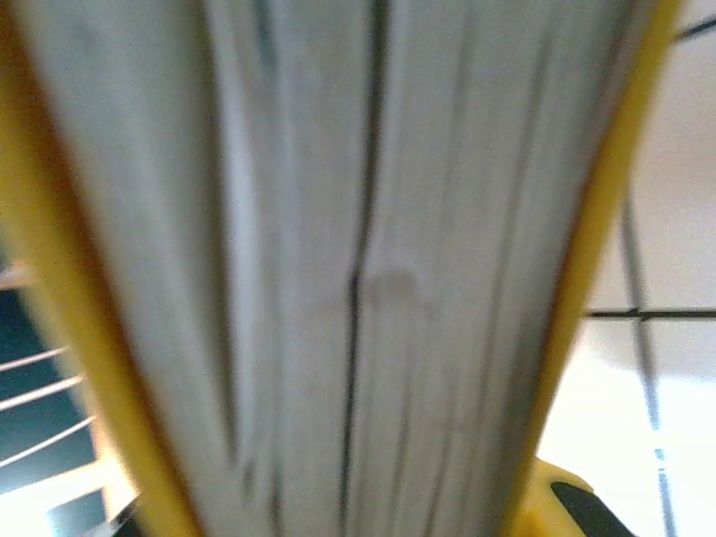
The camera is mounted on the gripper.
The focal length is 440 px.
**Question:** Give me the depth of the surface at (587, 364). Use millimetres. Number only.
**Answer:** 197

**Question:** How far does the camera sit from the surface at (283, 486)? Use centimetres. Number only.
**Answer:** 6

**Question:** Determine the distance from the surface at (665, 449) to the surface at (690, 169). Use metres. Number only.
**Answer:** 0.11

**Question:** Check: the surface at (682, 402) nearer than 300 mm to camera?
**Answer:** yes

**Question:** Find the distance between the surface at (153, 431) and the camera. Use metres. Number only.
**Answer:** 0.06

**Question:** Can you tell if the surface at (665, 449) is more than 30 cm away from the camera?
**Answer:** no

